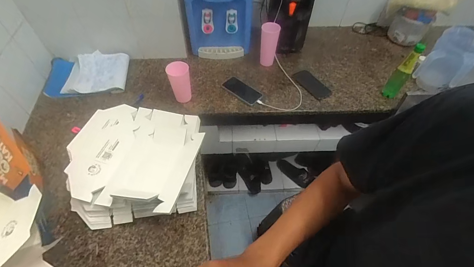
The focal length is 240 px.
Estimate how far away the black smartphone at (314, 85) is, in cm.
99.4
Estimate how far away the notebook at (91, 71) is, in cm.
101.7
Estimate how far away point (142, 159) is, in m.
0.679
